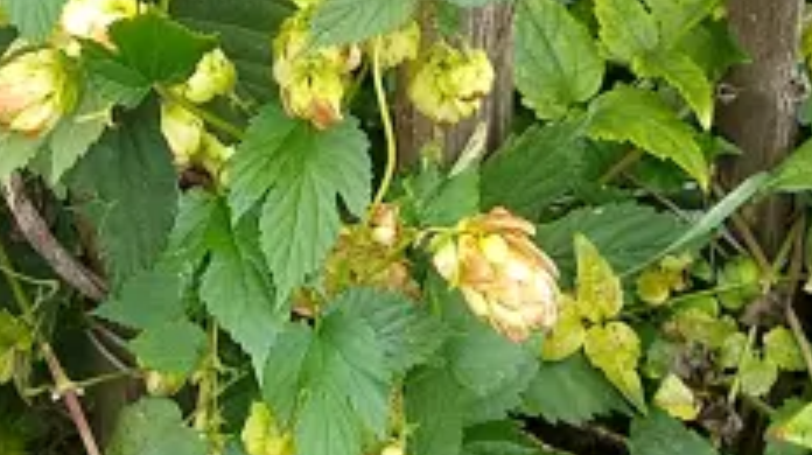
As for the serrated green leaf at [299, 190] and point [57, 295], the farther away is point [57, 295].
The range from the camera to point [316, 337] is 100.6 cm.
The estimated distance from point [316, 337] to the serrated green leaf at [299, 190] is 6.2 cm.
